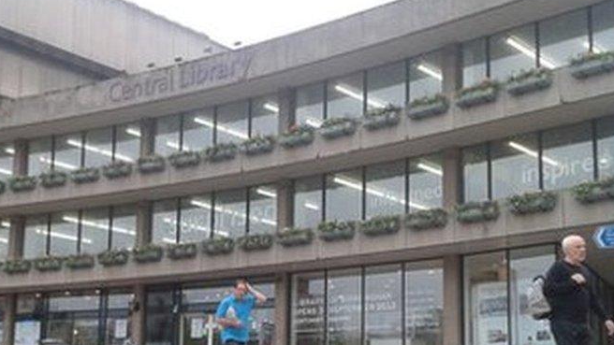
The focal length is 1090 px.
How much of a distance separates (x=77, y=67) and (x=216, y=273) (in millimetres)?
28241

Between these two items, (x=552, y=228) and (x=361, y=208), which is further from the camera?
(x=361, y=208)

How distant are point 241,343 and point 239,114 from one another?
15866 mm

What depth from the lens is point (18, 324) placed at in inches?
1359

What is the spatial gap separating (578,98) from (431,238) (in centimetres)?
470

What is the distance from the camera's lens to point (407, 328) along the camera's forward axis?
2662 centimetres

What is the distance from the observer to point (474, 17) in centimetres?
2504

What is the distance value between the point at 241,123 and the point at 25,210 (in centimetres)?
838

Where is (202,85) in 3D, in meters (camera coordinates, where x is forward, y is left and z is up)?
(30.32, 2.91, 2.43)

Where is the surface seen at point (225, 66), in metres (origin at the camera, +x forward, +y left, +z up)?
(29.86, 2.25, 2.90)

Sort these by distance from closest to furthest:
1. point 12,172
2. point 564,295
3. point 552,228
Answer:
point 564,295
point 552,228
point 12,172

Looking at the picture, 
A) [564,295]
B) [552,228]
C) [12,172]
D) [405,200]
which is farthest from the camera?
[12,172]

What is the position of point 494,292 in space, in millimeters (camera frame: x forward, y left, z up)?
(25339, -4326, -2767)

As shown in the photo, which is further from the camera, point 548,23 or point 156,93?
point 156,93

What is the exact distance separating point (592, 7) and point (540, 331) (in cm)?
721

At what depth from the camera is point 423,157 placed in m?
27.3

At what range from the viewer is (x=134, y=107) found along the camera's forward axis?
3200 cm

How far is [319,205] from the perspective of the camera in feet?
95.2

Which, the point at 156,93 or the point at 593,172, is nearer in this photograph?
the point at 593,172

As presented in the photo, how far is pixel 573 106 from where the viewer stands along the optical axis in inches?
918

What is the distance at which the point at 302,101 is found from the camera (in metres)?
29.8

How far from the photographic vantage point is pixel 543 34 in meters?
25.2

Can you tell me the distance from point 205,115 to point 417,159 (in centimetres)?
733
